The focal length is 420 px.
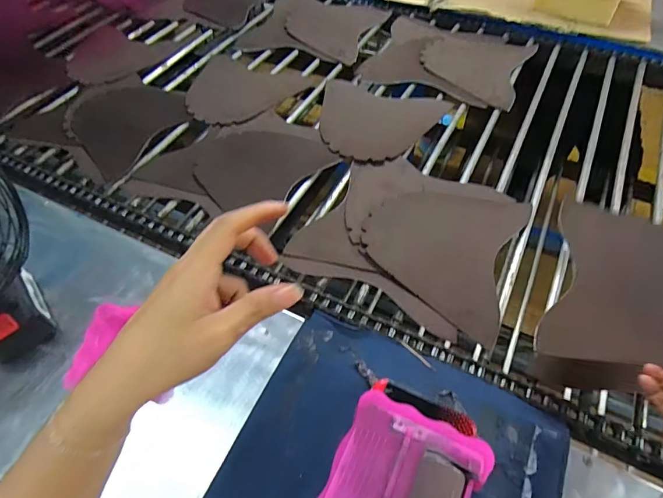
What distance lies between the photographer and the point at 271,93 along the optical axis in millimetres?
867

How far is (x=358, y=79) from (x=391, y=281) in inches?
19.56

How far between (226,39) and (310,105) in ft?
1.043

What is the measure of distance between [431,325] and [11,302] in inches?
19.16

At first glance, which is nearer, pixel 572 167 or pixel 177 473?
pixel 177 473

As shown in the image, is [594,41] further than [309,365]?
Yes

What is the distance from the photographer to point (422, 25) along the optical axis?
981 mm

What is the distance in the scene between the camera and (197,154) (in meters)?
0.703

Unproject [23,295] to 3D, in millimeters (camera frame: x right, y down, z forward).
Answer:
(-347, 53, 473)

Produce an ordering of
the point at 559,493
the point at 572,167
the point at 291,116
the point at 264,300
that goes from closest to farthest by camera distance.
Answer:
1. the point at 264,300
2. the point at 559,493
3. the point at 572,167
4. the point at 291,116

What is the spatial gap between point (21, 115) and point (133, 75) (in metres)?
0.221

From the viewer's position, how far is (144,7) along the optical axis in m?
1.086

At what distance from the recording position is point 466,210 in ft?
2.077

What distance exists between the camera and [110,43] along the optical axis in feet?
3.167

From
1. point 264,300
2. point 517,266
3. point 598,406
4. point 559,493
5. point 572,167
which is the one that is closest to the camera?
point 264,300

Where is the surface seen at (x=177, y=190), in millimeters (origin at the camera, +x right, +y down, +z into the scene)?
(-255, -97, 695)

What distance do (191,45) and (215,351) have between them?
928 mm

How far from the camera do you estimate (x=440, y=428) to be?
1.062ft

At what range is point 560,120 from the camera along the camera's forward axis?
0.781 m

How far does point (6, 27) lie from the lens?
1.029 meters

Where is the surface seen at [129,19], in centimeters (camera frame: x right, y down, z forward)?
(-51.4, -58.3, 106.9)

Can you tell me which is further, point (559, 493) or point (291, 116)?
point (291, 116)

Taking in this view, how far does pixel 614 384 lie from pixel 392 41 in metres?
0.808
